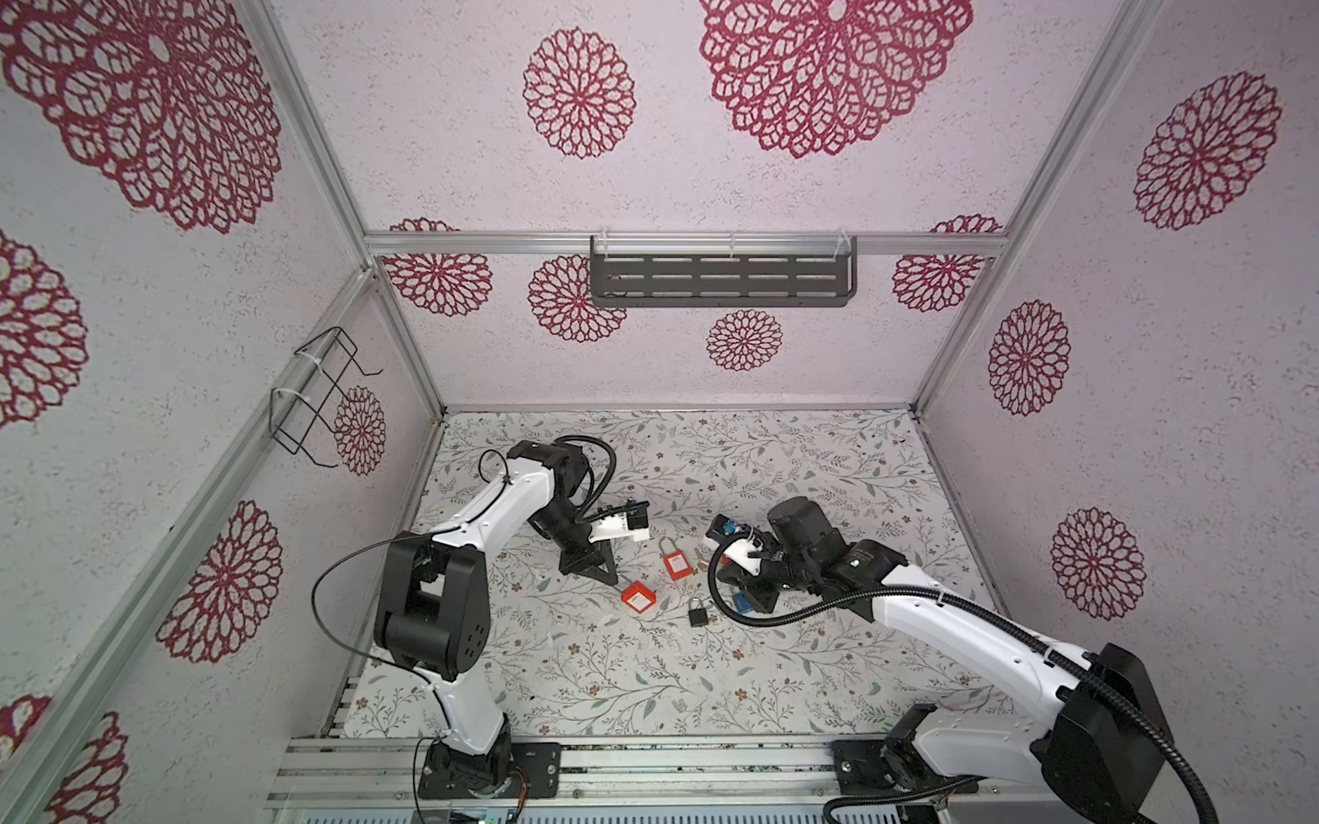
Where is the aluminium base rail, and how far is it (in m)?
(788, 771), 0.770 m
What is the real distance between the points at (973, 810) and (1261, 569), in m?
0.471
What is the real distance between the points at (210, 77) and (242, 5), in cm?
12.7
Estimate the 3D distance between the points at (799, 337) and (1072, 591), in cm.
68.0
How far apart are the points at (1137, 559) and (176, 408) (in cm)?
126.4
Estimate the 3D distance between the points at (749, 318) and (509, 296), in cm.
50.5
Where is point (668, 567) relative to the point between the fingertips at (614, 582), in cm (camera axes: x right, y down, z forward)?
9.0, 0.5, 13.6
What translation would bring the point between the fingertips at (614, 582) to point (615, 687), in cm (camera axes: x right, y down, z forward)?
0.0, 17.5, 1.3
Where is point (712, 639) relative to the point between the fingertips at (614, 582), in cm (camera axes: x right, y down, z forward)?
16.4, 11.6, 6.6
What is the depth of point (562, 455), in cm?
67.0
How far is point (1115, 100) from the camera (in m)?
0.753
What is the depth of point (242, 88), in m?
0.685
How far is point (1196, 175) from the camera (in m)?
0.643
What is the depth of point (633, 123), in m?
0.804
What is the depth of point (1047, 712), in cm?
43.8
